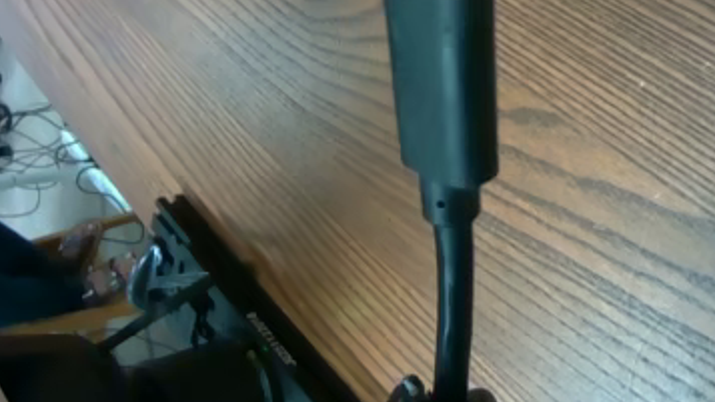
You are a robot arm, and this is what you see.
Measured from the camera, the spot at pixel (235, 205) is 447 millimetres away.
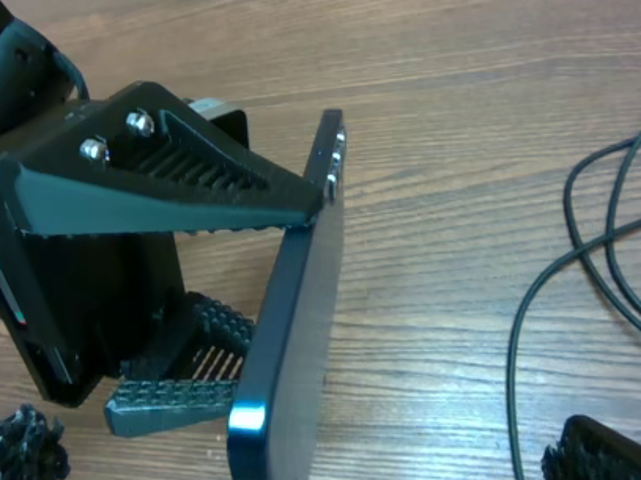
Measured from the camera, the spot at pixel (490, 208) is 374 millimetres away.
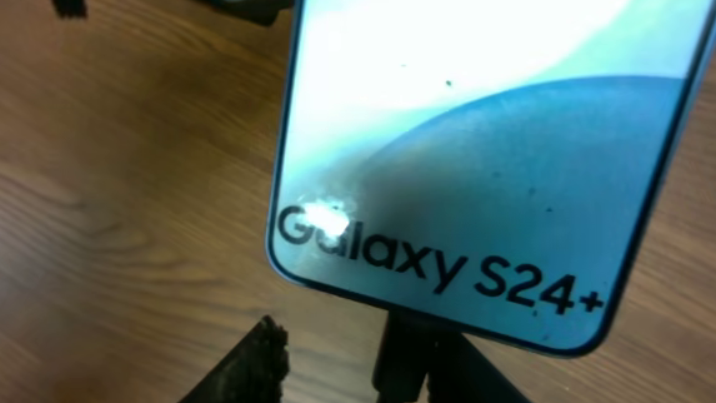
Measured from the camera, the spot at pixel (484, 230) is 73 millimetres away.
